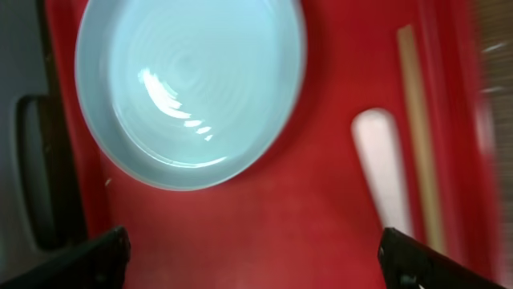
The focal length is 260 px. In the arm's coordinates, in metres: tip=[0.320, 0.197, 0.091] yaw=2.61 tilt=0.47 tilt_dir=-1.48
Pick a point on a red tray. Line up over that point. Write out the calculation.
Red tray: at (272, 209)
Spot straight below the gripper: (293, 184)
Offset right in the picture ~ -0.015 m
Offset up in the picture ~ -0.019 m
Picture right, in the arm's axes = (cos(yaw), sin(yaw)) = (cos(2.61), sin(2.61)) = (-0.862, 0.507)
Picture up, in the arm's axes = (-sin(yaw), cos(yaw)) = (-0.507, -0.862)
Move = offset right * picture right + offset up * picture up = -0.015 * (-0.862, 0.507) + (-0.019) * (-0.507, -0.862) = (0.023, 0.009) m
Goal = tip + move = (0.320, 0.197) + (0.023, 0.009) = (0.343, 0.206) m
Distance to move = sqrt(0.023**2 + 0.009**2) = 0.025 m
Lined up already (within 0.02 m)? 0.025 >= 0.02, so no
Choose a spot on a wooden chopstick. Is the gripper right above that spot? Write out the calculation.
Wooden chopstick: at (421, 129)
Spot straight below the gripper: (293, 184)
Offset right in the picture ~ 0.081 m
Offset up in the picture ~ 0.040 m
Picture right, in the arm's axes = (cos(yaw), sin(yaw)) = (cos(2.61), sin(2.61)) = (-0.862, 0.507)
Picture up, in the arm's axes = (-sin(yaw), cos(yaw)) = (-0.507, -0.862)
Move = offset right * picture right + offset up * picture up = 0.081 * (-0.862, 0.507) + 0.040 * (-0.507, -0.862) = (-0.090, 0.007) m
Goal = tip + move = (0.320, 0.197) + (-0.090, 0.007) = (0.230, 0.204) m
Distance to move = sqrt((-0.090)**2 + 0.007**2) = 0.090 m
Lined up (within 0.02 m)? 0.090 >= 0.02, so no
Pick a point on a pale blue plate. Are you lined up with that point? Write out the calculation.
Pale blue plate: at (191, 89)
Spot straight below the gripper: (293, 184)
Offset right in the picture ~ -0.082 m
Offset up in the picture ~ 0.072 m
Picture right, in the arm's axes = (cos(yaw), sin(yaw)) = (cos(2.61), sin(2.61)) = (-0.862, 0.507)
Picture up, in the arm's axes = (-sin(yaw), cos(yaw)) = (-0.507, -0.862)
Move = offset right * picture right + offset up * picture up = -0.082 * (-0.862, 0.507) + 0.072 * (-0.507, -0.862) = (0.034, -0.104) m
Goal = tip + move = (0.320, 0.197) + (0.034, -0.104) = (0.354, 0.093) m
Distance to move = sqrt(0.034**2 + (-0.104)**2) = 0.109 m
Lined up (within 0.02 m)? 0.109 >= 0.02, so no
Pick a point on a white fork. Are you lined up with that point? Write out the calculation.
White fork: at (384, 177)
Spot straight below the gripper: (293, 184)
Offset right in the picture ~ 0.060 m
Offset up in the picture ~ 0.010 m
Picture right, in the arm's axes = (cos(yaw), sin(yaw)) = (cos(2.61), sin(2.61)) = (-0.862, 0.507)
Picture up, in the arm's axes = (-sin(yaw), cos(yaw)) = (-0.507, -0.862)
Move = offset right * picture right + offset up * picture up = 0.060 * (-0.862, 0.507) + 0.010 * (-0.507, -0.862) = (-0.057, 0.022) m
Goal = tip + move = (0.320, 0.197) + (-0.057, 0.022) = (0.263, 0.219) m
Distance to move = sqrt((-0.057)**2 + 0.022**2) = 0.061 m
Lined up (within 0.02 m)? 0.061 >= 0.02, so no
